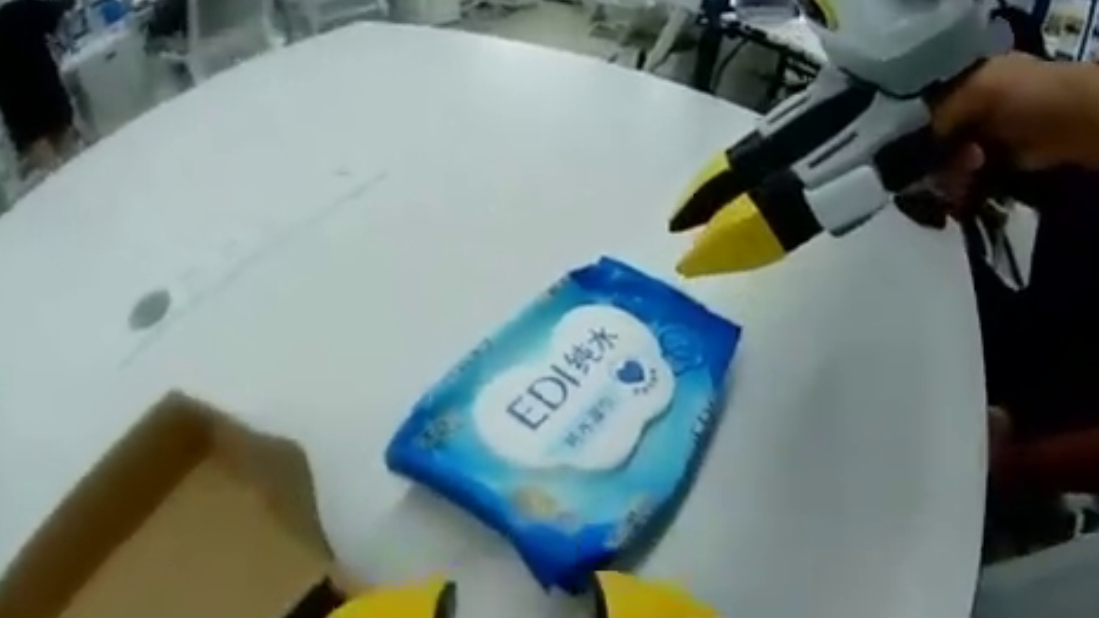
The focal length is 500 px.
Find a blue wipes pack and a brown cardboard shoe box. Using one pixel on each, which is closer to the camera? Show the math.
Blue wipes pack: pixel (569, 423), depth ≈ 22.3 cm
Brown cardboard shoe box: pixel (187, 541), depth ≈ 19.3 cm
Depths: 19.3 < 22.3
Closer to the camera: brown cardboard shoe box
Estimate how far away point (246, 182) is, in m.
0.42
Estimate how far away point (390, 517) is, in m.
0.23
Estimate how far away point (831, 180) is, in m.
0.15
